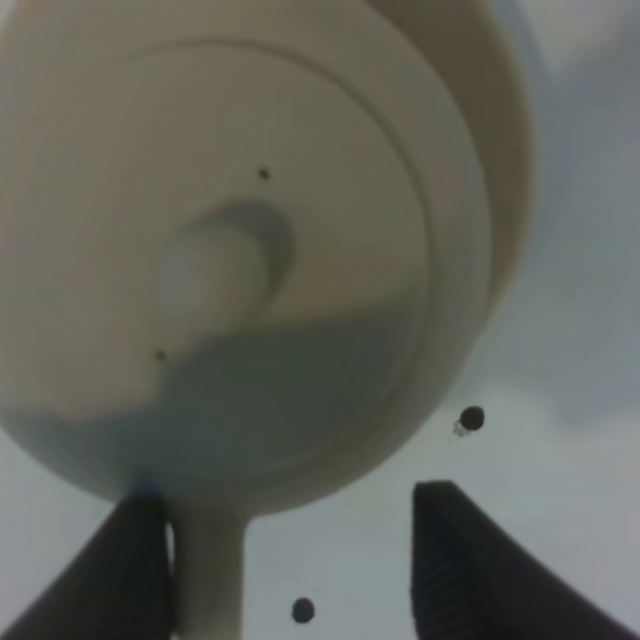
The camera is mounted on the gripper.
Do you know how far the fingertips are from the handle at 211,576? 1.2 centimetres
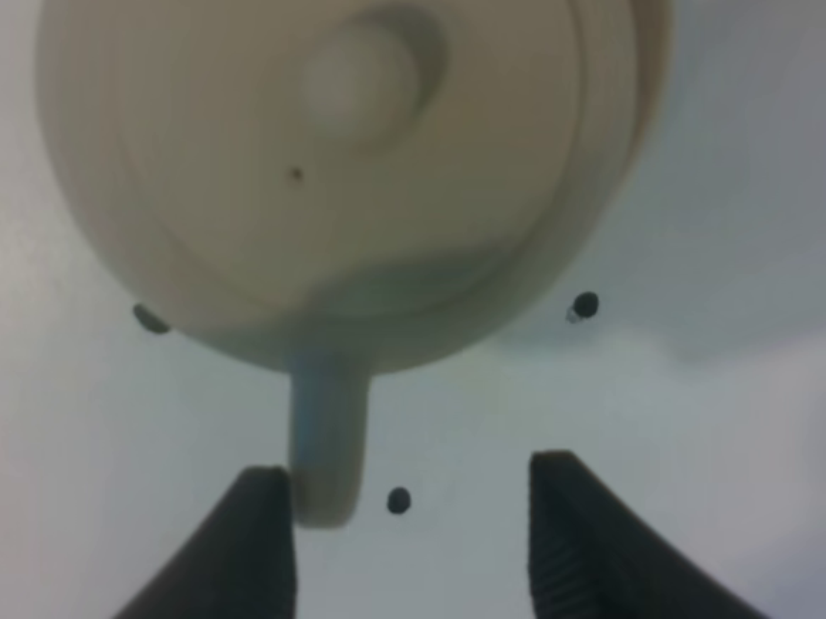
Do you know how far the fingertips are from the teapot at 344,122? 7.5 centimetres
